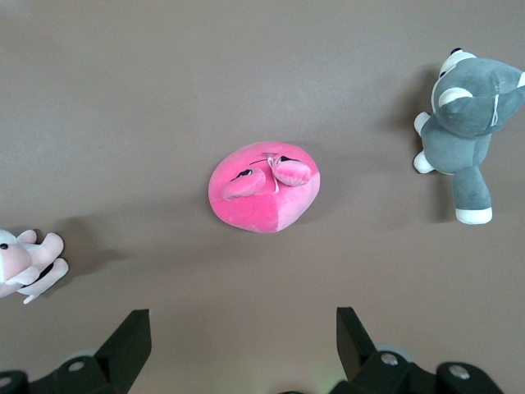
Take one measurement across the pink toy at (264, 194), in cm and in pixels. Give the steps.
Actual size ≈ 14.5 cm
Edges: (264, 142), (264, 232)
Size in the image = 232 − 142 = 90 px
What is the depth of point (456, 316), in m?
0.65
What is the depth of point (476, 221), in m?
0.52
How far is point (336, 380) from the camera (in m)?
0.68
